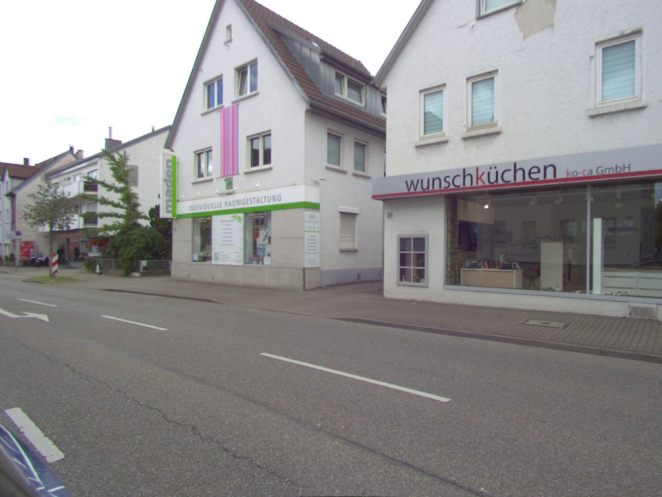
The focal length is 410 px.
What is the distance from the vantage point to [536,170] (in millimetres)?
9186

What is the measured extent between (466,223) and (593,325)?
288 inches

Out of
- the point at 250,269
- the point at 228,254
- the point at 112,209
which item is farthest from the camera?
the point at 112,209

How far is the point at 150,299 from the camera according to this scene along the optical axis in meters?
14.5

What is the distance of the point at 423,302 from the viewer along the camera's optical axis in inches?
455

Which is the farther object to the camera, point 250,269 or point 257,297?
point 250,269

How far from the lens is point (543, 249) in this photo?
1306cm

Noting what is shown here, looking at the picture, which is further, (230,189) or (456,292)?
(230,189)

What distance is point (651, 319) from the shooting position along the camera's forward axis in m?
8.05

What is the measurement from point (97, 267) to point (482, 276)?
2589 centimetres

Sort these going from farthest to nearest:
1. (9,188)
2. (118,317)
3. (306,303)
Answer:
(9,188), (306,303), (118,317)

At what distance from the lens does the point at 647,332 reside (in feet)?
23.3

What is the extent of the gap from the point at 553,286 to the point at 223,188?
13947 mm

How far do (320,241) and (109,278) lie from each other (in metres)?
15.8

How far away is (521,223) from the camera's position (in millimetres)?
13513

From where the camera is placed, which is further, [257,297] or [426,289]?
[257,297]

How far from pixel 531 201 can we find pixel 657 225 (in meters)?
7.83

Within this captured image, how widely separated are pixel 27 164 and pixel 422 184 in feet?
195

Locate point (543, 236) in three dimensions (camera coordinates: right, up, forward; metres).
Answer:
(6.87, 0.38, 13.04)

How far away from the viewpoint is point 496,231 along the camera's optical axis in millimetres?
13928

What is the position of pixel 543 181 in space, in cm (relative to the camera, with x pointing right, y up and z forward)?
(483, 148, 919)

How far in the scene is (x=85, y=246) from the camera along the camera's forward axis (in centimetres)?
4702

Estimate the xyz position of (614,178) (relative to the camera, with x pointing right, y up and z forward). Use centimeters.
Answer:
(613, 146, 866)
